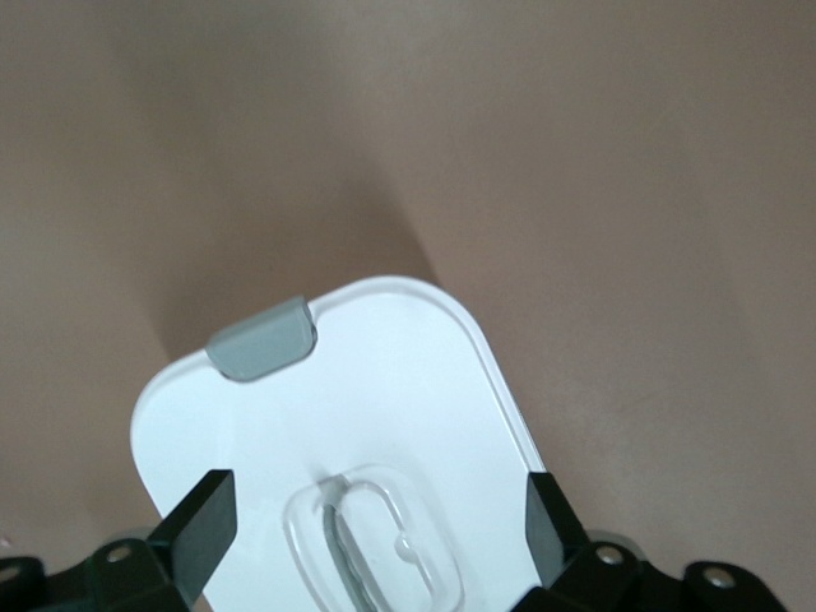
Measured end to end, the grey clip at [278, 337] is approximately 6.4 cm.
For the grey clip at [278, 337], the width is 3.4 cm.
The depth of the grey clip at [278, 337] is 28.3 cm.
From the viewpoint of this photo, the lid at [380, 453] is 30.1 cm away.
